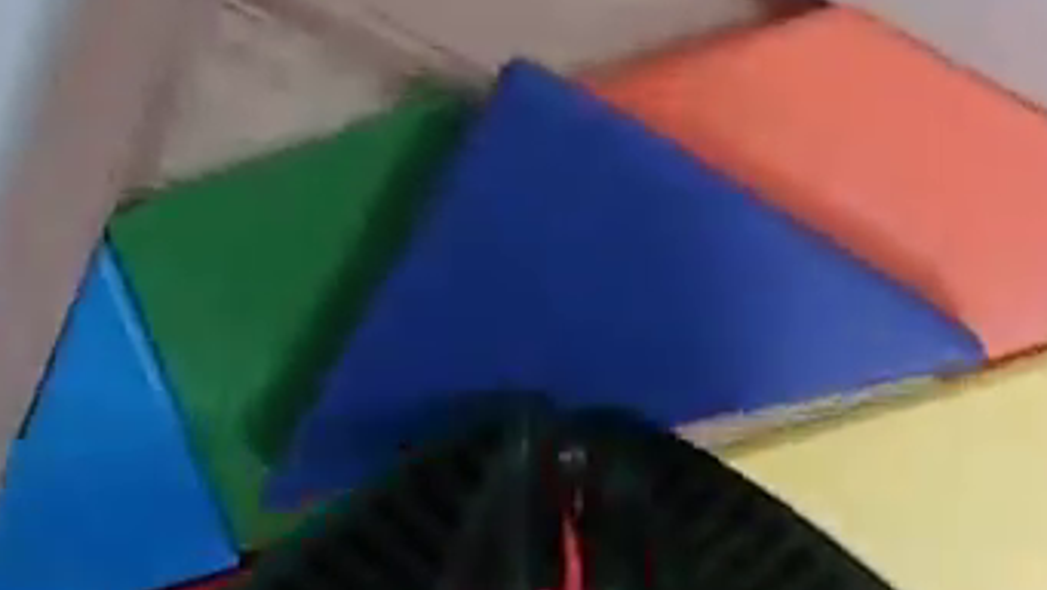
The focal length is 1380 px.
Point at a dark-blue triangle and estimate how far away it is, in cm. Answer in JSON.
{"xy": [584, 265], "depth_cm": 12.2}
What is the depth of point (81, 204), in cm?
12.7
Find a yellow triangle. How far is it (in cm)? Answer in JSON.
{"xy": [996, 490], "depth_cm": 12.8}
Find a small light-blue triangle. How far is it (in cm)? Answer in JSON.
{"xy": [99, 517], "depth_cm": 13.2}
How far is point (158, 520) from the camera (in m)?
0.132
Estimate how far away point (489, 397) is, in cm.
12.5
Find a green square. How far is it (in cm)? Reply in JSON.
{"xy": [259, 259], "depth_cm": 12.5}
